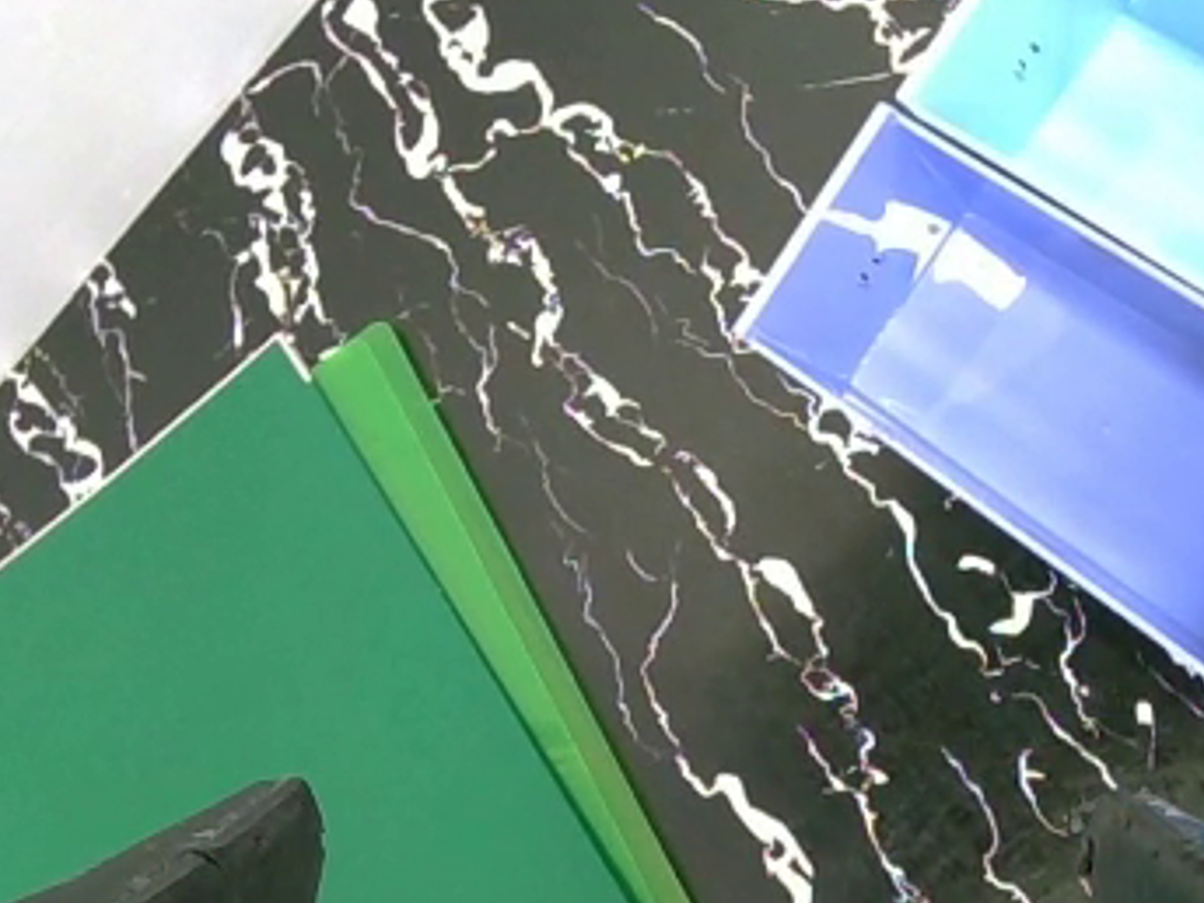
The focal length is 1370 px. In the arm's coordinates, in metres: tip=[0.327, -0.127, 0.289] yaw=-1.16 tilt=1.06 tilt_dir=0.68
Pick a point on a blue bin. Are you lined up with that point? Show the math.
Blue bin: at (1202, 477)
Where the gripper would land, going straight down: (1124, 821)
Error right in the image: about 0.026 m
Error up in the image: about 0.099 m
Image right, in the arm's axes = (cos(yaw), sin(yaw)) = (cos(-1.16), sin(-1.16)) = (0.399, -0.917)
Image up, in the arm's axes = (-sin(yaw), cos(yaw)) = (0.917, 0.399)
Move = error right * image right + error up * image up = 0.026 * (0.399, -0.917) + 0.099 * (0.917, 0.399) = (0.101, 0.016) m
Goal = tip + move = (0.327, -0.127) + (0.101, 0.016) = (0.428, -0.111) m
Length of the move = sqrt(0.101^2 + 0.016^2) = 0.102 m
Lined up (within 0.02 m)? 0.102 >= 0.02, so no
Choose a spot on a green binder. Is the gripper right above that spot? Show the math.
Green binder: at (232, 624)
Where the gripper would land, going straight down: (1124, 821)
Error right in the image: about -0.325 m
Error up in the image: about 0.071 m
Image right, in the arm's axes = (cos(yaw), sin(yaw)) = (cos(-1.16), sin(-1.16)) = (0.399, -0.917)
Image up, in the arm's axes = (-sin(yaw), cos(yaw)) = (0.917, 0.399)
Move = error right * image right + error up * image up = -0.325 * (0.399, -0.917) + 0.071 * (0.917, 0.399) = (-0.065, 0.326) m
Goal = tip + move = (0.327, -0.127) + (-0.065, 0.326) = (0.262, 0.199) m
Length of the move = sqrt((-0.065)^2 + 0.326^2) = 0.332 m
Lined up (within 0.02 m)? 0.332 >= 0.02, so no
